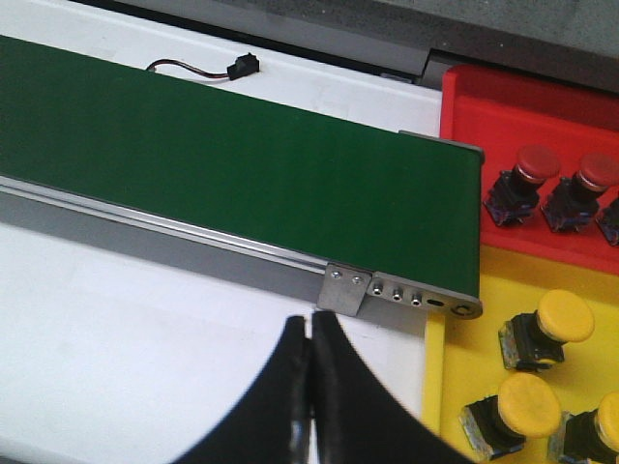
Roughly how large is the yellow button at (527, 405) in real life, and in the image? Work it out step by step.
Actual size ≈ 3.8 cm
Edges: (498, 405), (559, 405)
Size in pixels = 559 − 498 = 61 px
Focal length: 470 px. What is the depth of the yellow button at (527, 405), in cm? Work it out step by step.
Distance from the camera = focal length × actual size / size in pixels = 470 × 3.8 / 61 = 29.3 cm
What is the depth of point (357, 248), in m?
0.353
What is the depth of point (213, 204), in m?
0.364
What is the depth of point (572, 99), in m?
0.542
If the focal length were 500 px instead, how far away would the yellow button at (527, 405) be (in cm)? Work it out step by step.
Distance from the camera = focal length × actual size / size in pixels = 500 × 3.8 / 61 = 31.1 cm
